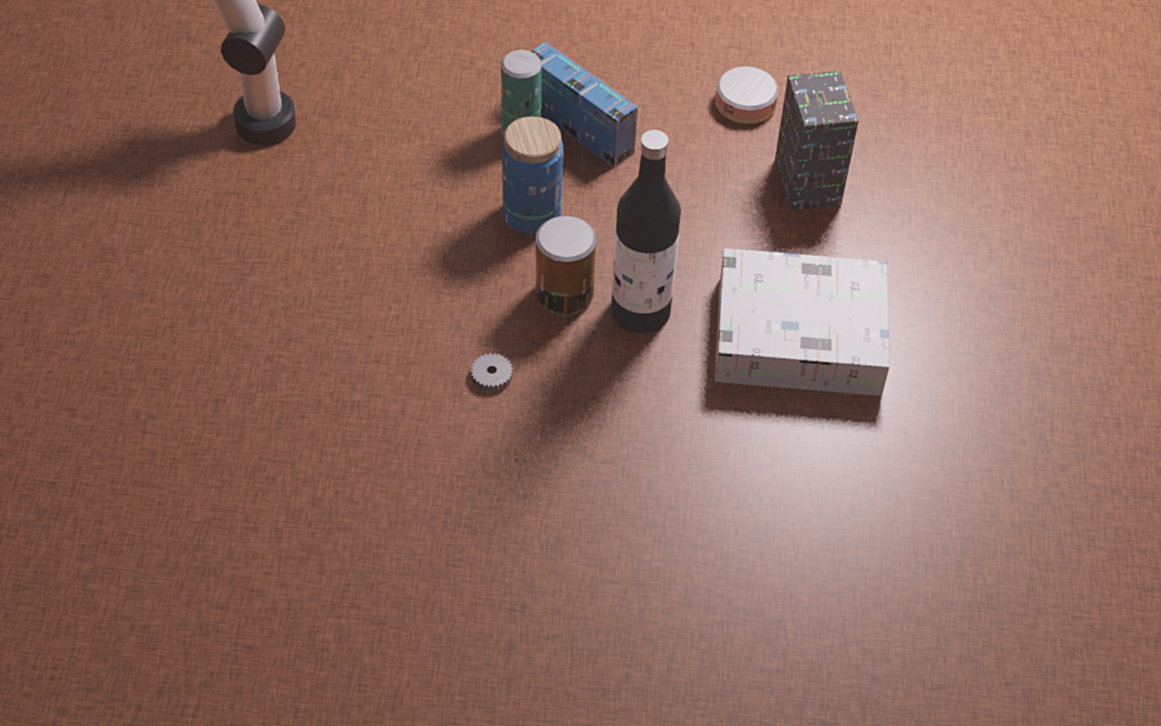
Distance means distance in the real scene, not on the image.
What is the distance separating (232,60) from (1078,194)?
44.61 inches

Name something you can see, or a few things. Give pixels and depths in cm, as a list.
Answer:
- gear (492, 379): 219.6 cm

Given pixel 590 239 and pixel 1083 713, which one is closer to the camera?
pixel 1083 713

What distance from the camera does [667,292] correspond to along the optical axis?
2.22 meters

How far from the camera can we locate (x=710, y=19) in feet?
8.63

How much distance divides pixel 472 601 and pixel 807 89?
0.80 meters

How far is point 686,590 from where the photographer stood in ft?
6.67

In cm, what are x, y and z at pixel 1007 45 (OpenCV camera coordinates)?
(61.5, -45.7, 261.1)

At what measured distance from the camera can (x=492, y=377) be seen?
2.20 metres

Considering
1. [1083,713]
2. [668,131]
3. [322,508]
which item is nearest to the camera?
[1083,713]

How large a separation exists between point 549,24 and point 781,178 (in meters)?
0.44

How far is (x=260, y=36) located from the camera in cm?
231.8

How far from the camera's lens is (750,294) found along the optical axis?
7.319ft

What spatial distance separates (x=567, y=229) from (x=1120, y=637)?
2.627 feet

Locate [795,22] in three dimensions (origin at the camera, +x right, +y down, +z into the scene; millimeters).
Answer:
(313, -494, 2631)

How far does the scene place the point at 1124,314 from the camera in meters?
2.30

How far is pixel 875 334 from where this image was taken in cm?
219.7

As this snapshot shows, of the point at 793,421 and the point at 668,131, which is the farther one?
the point at 668,131
